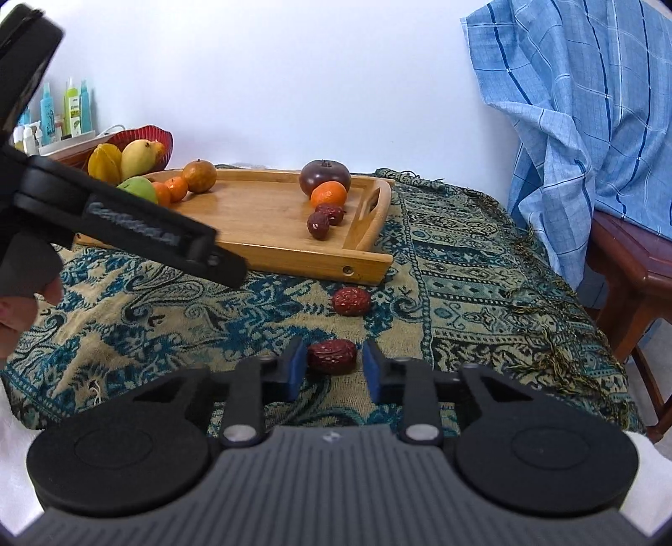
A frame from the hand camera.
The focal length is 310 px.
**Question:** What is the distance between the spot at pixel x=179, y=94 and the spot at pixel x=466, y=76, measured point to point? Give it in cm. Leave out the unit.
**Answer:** 69.5

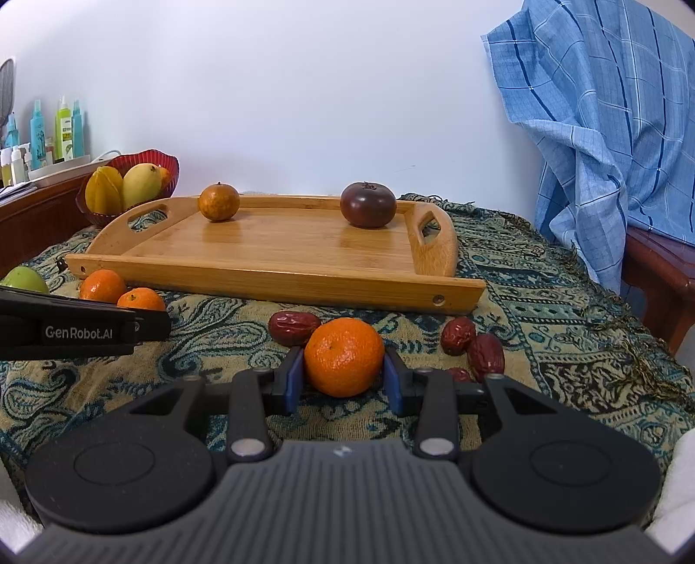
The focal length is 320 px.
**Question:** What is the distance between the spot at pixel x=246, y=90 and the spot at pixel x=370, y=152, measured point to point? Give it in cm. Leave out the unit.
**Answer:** 30.9

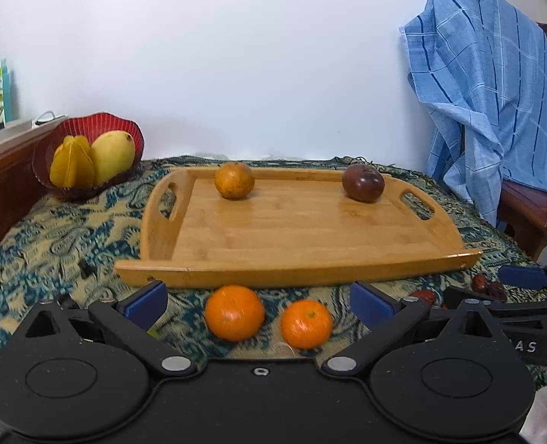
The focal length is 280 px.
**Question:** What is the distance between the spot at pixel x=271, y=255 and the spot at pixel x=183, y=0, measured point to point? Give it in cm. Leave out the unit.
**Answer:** 60.5

